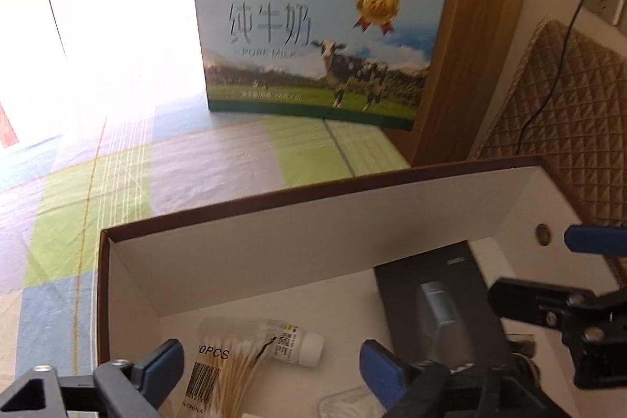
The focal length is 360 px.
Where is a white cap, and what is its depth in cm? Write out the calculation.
Pixel: (312, 343)
Edge pixels: (306, 366), (315, 333)
Apparent size = √((315 − 306)² + (366 − 333)²) = 34 px
Real size ≈ 2.4 cm
Depth = focal length × real size / apparent size = 360 × 2.4 / 34 = 25.4 cm
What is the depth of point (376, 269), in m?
0.247
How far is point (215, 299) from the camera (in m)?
0.270
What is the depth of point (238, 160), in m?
0.377
